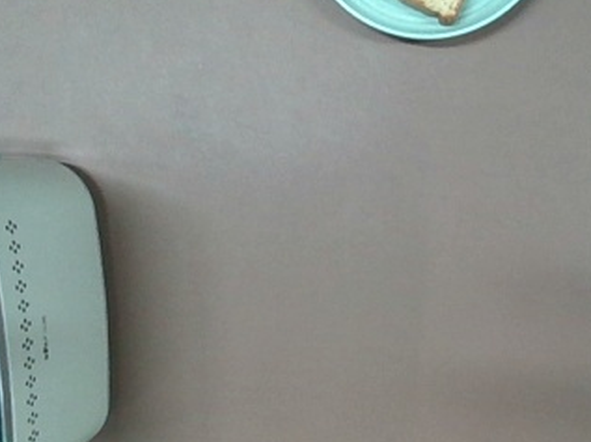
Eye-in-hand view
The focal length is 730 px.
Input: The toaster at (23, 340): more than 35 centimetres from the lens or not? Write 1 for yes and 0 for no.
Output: 1
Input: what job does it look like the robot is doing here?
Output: it's probably something to do with making or serving toast, though no action is actually visible.
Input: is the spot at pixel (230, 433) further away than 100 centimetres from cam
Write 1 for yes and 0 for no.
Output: 0
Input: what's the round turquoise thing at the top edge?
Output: a plate
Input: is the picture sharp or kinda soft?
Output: it's a bit soft and grainy, with fairly dim, muted lighting.
